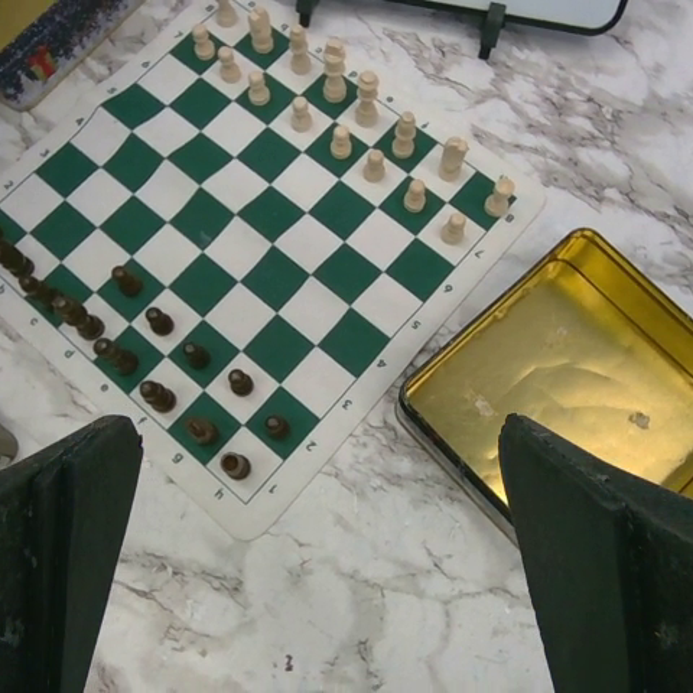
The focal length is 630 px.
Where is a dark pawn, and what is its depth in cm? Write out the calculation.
Pixel: (124, 361)
Opposite edges: (97, 339), (134, 369)
Size in pixels = √((134 - 97)² + (369 - 339)²) = 48 px
Physical size ≈ 3.3 cm
Distance from the camera = focal length × physical size / size in pixels = 630 × 3.3 / 48 = 43.3 cm
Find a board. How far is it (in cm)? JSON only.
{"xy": [302, 277], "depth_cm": 45.2}
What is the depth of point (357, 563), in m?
0.40
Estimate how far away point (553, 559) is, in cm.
11.2
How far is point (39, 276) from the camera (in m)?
0.46
